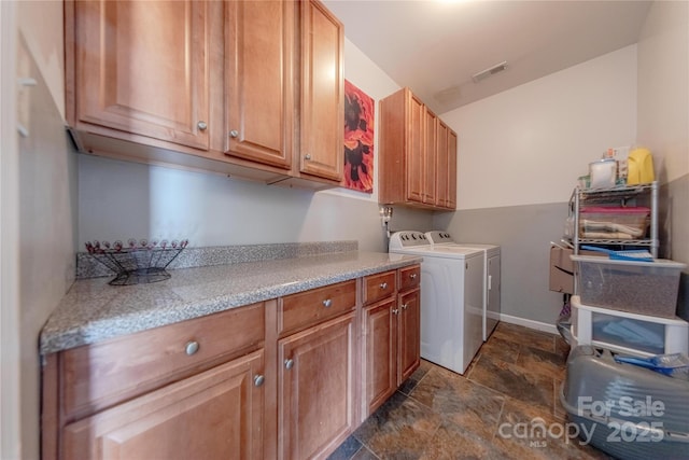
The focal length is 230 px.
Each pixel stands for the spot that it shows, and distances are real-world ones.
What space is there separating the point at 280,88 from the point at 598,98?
3007mm

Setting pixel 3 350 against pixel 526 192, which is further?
pixel 526 192

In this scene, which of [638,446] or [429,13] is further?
[429,13]

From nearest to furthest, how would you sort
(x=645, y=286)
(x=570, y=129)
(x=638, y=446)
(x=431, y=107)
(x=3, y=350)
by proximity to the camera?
(x=3, y=350) < (x=638, y=446) < (x=645, y=286) < (x=570, y=129) < (x=431, y=107)

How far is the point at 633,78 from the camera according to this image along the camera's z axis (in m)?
2.03

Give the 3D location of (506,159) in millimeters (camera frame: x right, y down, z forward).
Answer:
(1902, -821, 2670)

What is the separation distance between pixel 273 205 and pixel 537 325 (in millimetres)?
2966

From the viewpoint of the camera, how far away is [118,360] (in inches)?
20.1

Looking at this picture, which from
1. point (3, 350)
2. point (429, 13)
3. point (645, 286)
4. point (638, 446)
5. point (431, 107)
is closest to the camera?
point (3, 350)

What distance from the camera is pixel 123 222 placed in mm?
958

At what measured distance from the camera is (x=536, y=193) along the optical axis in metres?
2.48

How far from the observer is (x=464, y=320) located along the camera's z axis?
1.75m

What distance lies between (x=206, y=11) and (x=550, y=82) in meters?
3.18

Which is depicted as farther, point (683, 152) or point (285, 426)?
point (683, 152)

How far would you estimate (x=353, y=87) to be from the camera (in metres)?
2.00

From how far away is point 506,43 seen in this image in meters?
1.97

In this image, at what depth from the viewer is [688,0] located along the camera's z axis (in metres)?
1.25

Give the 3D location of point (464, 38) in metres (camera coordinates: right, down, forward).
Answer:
(1.01, -1.61, 1.91)

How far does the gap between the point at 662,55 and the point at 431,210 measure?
80.3 inches

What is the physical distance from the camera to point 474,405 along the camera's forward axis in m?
1.43

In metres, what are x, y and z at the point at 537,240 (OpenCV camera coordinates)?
(2.09, 0.12, 2.46)

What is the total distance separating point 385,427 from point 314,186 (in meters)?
1.48

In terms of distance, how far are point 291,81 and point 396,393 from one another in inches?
79.0
